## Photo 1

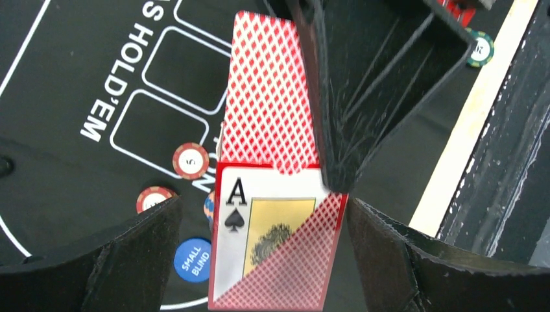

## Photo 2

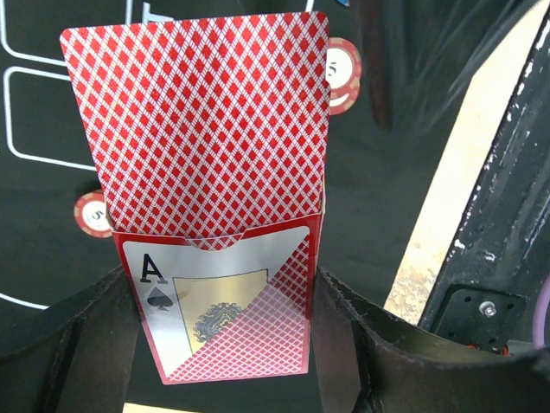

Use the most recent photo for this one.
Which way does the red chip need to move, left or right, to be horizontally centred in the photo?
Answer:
Right
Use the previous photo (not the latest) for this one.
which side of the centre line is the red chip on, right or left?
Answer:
Left
